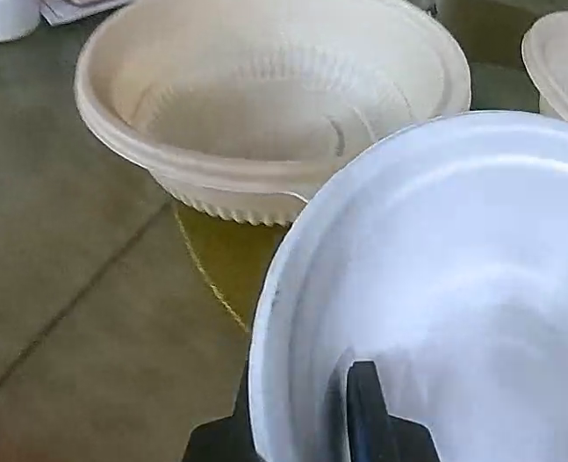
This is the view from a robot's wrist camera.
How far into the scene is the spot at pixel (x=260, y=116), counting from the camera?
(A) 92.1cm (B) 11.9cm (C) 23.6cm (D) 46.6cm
C
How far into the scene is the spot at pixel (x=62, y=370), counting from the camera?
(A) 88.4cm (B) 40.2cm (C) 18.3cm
C
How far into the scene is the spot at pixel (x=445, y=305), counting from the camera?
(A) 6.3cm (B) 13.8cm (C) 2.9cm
B
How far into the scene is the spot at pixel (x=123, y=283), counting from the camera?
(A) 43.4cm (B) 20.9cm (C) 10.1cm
B
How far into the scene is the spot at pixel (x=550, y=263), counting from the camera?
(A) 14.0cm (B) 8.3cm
A
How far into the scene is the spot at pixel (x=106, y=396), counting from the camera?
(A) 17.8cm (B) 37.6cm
A
